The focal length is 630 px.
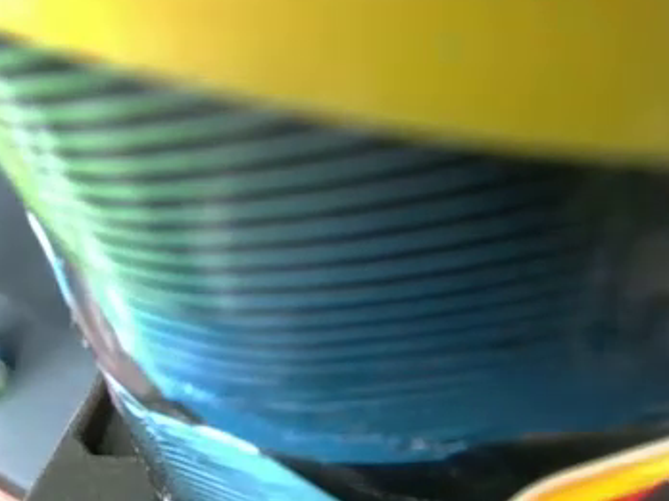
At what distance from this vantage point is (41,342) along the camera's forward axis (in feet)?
1.556

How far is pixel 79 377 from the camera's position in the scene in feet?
1.474

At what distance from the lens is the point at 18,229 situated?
22.65 inches

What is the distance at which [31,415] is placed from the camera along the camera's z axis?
425 millimetres
